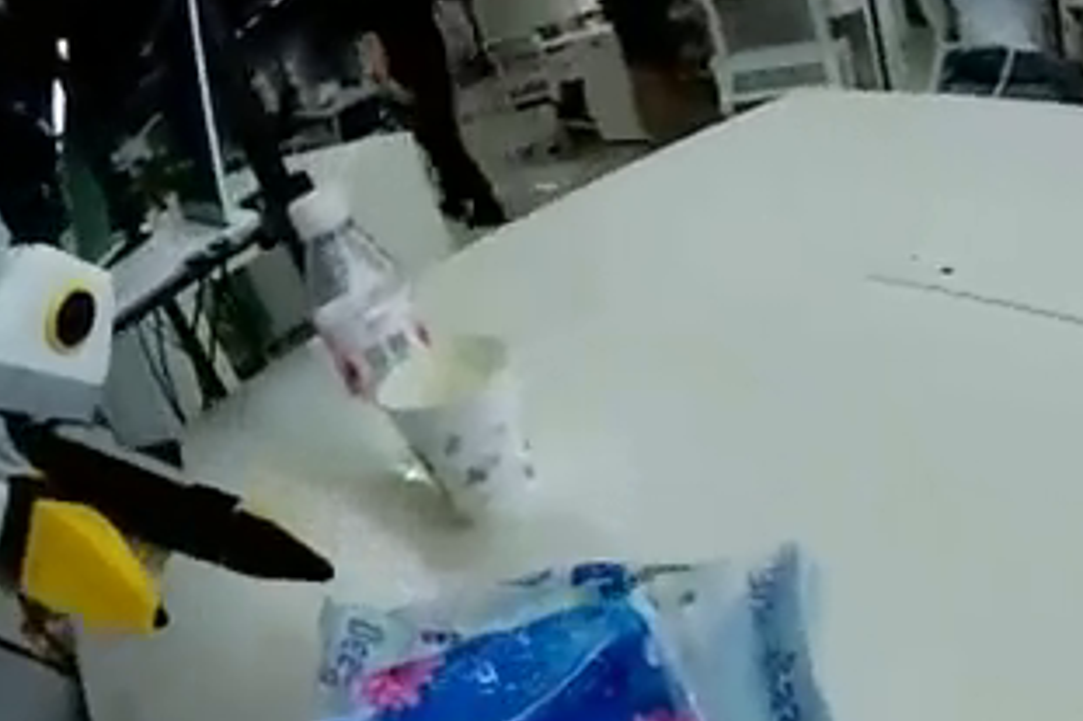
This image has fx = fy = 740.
Prompt: dist the blue tissue pack located at (579, 708) to the bottle located at (370, 332)?
Response: Approximately 23.4 centimeters.

Prompt: open gripper how much for the cup located at (450, 402)?
Response: Approximately 5.7 centimeters.

Prompt: Do you think the bottle located at (370, 332) or the blue tissue pack located at (579, 708) is closer to the camera?
Response: The blue tissue pack.

